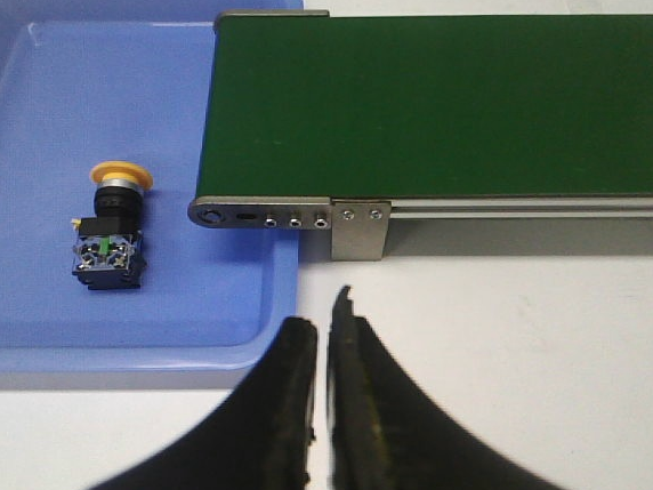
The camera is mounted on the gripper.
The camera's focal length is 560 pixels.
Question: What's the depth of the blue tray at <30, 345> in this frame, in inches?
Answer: 13.4 in

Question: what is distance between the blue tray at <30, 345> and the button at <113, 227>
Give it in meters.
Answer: 0.085 m

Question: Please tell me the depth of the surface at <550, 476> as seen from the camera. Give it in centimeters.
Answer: 31.1 cm

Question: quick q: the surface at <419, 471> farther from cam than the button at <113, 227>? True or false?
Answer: False

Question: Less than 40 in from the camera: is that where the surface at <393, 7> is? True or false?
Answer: True

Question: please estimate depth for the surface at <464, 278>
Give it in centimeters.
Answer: 36.6 cm

